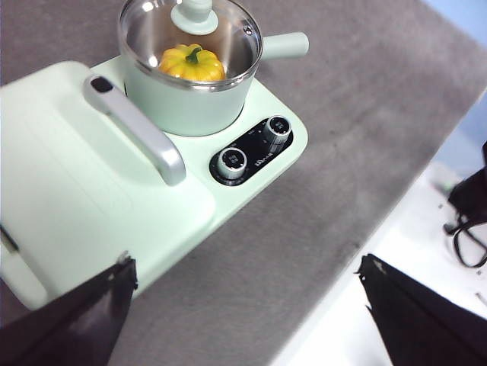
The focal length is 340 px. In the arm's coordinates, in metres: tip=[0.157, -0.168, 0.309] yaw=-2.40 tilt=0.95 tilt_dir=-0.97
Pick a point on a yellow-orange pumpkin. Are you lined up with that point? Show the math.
Yellow-orange pumpkin: pixel (191, 63)
Going straight down, the gripper lands at: (199, 363)
Gap right in the image ≈ -0.039 m
Gap up in the image ≈ 0.279 m
Image right, in the arm's axes = (cos(yaw), sin(yaw)) = (cos(-2.40), sin(-2.40)) = (-0.737, -0.675)
Image up, in the arm's axes = (-sin(yaw), cos(yaw)) = (0.675, -0.737)
Move = gap right × image right + gap up × image up = -0.039 × (-0.737, -0.675) + 0.279 × (0.675, -0.737) = (0.217, -0.179) m
Target = tip + move = (0.157, -0.168) + (0.217, -0.179) = (0.374, -0.347) m
Length of the move = √(0.217² + (-0.179)²) = 0.281 m
Lined up (within 0.02 m)? 0.281 ≥ 0.02, so no
